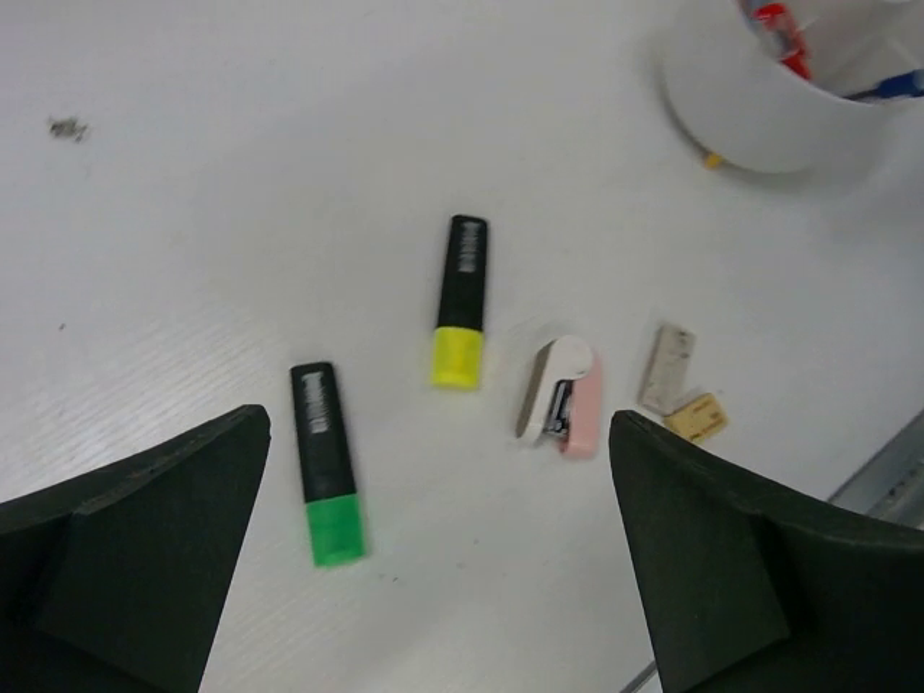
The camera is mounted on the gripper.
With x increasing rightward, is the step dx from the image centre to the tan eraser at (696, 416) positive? Yes
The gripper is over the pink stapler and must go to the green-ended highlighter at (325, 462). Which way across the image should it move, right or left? Left
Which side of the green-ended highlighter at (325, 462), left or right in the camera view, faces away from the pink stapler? Left
